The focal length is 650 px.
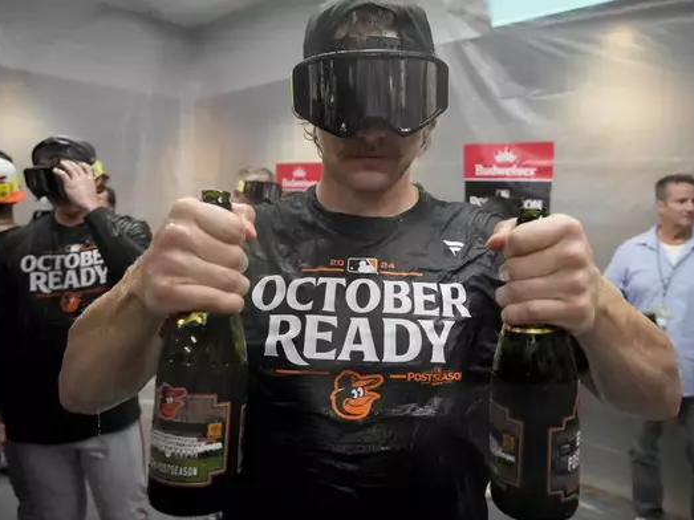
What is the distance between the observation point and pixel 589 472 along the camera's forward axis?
11.2 feet

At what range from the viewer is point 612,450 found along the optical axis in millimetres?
3353

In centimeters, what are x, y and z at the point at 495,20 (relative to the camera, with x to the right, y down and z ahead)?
(82, -133, 357)

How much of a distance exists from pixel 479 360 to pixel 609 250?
255cm

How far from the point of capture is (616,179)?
3.24m

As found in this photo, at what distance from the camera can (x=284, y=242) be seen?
1122 mm

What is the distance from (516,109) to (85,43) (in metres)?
3.07

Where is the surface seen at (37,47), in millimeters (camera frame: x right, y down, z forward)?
(-2058, -1420, 4400)

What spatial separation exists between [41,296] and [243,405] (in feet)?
5.18

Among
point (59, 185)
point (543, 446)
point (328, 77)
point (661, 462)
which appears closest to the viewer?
point (543, 446)

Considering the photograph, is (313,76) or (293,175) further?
(293,175)

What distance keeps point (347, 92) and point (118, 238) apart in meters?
1.45

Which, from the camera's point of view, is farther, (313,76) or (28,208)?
(28,208)

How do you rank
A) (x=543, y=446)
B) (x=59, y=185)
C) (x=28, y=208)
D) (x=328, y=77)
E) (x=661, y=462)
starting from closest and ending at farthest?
(x=543, y=446), (x=328, y=77), (x=59, y=185), (x=661, y=462), (x=28, y=208)

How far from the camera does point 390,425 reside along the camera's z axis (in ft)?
3.27

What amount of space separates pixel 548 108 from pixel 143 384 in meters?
2.93

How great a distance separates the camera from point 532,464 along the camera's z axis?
31.6 inches

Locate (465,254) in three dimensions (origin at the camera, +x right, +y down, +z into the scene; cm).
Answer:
(20, -1, 111)

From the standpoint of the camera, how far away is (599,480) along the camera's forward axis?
11.1ft

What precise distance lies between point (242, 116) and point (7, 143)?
5.25 feet

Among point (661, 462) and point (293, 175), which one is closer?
point (661, 462)

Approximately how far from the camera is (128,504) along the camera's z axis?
2.31m

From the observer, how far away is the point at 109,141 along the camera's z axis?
482cm
